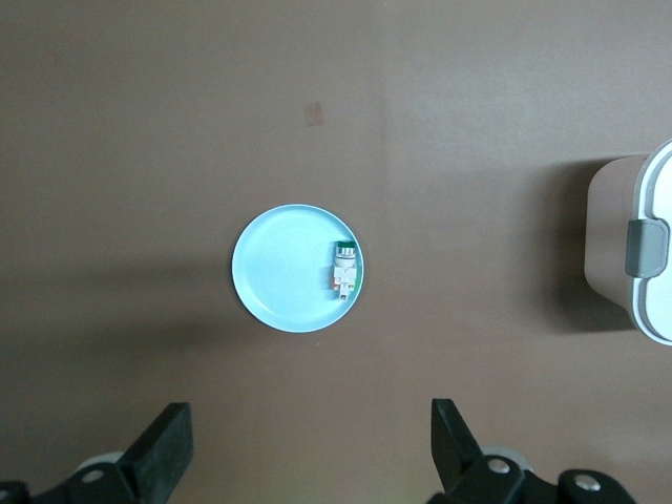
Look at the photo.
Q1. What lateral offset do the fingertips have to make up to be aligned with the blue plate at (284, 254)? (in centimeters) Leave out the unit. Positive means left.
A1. +7.0

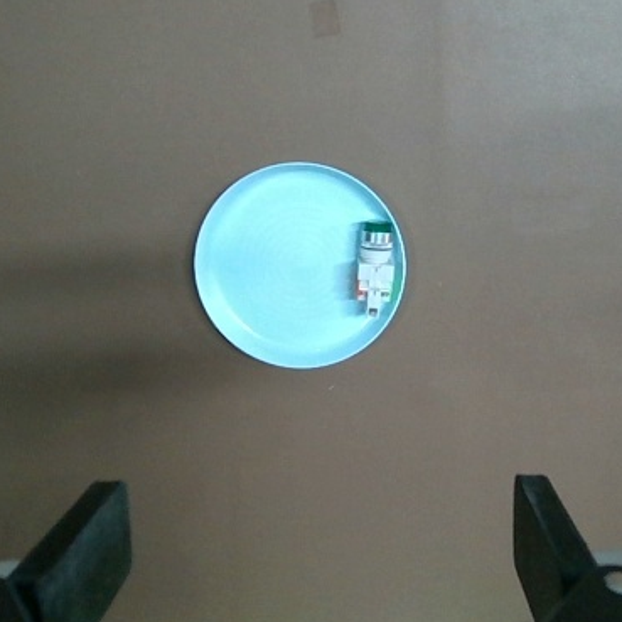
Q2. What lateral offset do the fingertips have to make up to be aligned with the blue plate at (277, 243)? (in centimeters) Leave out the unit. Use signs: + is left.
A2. +7.0

